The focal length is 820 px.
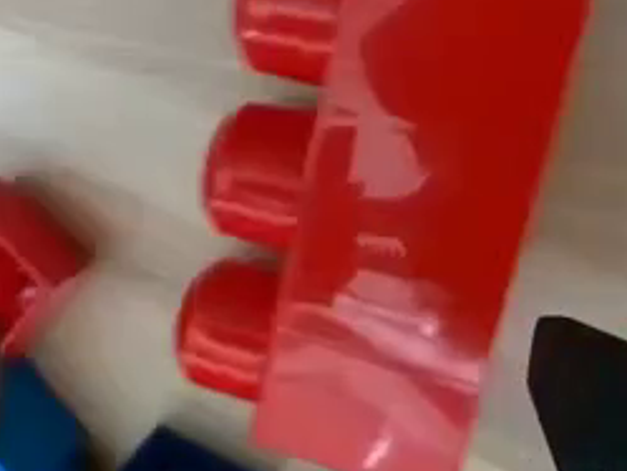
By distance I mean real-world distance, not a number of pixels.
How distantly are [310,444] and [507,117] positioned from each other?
70 mm

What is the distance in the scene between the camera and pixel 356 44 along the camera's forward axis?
0.464 ft

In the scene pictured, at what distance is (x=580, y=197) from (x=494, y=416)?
51 millimetres

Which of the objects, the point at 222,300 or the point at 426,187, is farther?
the point at 222,300

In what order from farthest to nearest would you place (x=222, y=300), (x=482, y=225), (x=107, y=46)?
(x=107, y=46)
(x=222, y=300)
(x=482, y=225)

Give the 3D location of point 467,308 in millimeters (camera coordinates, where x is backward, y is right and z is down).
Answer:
(-146, 26, 12)

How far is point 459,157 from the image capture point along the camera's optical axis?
5.55 inches

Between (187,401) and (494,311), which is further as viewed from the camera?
(187,401)

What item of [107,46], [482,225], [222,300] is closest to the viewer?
[482,225]

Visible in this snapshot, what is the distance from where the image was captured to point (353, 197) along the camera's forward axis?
0.478 ft

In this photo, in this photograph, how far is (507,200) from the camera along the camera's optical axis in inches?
5.56

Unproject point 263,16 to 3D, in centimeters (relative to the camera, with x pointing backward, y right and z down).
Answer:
(-14.8, -1.0, -4.0)

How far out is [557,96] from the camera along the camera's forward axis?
13.7 cm

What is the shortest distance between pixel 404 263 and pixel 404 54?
3.6cm

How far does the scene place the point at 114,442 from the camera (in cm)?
20.5

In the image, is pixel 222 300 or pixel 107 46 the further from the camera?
pixel 107 46

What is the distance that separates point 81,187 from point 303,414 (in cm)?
8.0

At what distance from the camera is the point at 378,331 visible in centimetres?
14.9

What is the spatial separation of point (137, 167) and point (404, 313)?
3.03 inches

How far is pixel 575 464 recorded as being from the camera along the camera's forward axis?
0.336 ft

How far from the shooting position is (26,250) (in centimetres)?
17.6

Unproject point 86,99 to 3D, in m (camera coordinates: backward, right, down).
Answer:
(-0.188, -0.054, -0.032)

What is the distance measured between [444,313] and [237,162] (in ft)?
0.15
